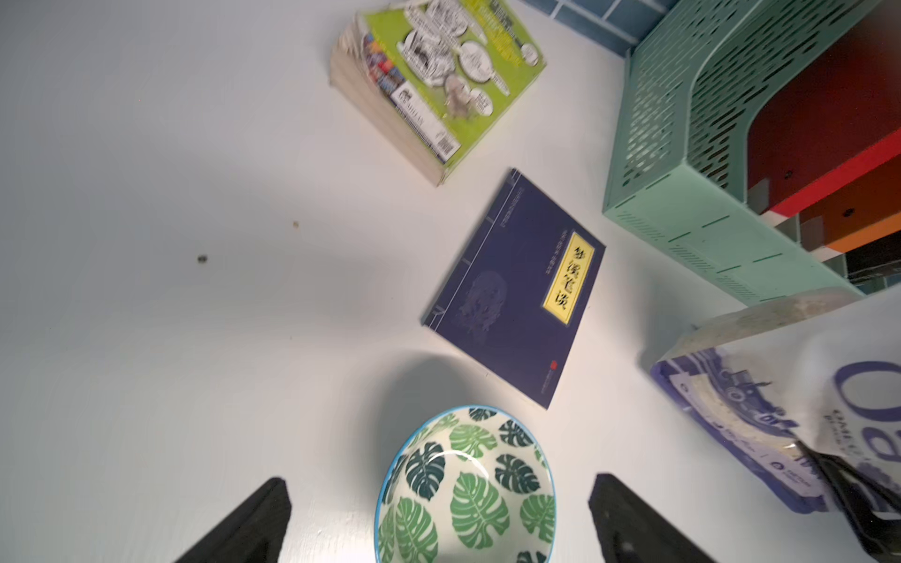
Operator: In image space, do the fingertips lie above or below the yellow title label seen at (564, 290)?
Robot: Below
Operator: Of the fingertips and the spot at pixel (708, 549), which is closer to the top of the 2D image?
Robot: The fingertips
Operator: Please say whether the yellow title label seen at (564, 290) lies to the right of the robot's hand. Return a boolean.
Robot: True
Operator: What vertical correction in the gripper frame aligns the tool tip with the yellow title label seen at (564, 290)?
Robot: 44 mm down
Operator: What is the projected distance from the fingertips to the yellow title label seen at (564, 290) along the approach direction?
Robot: 222 mm
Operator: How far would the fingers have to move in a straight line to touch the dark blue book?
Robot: 208 mm
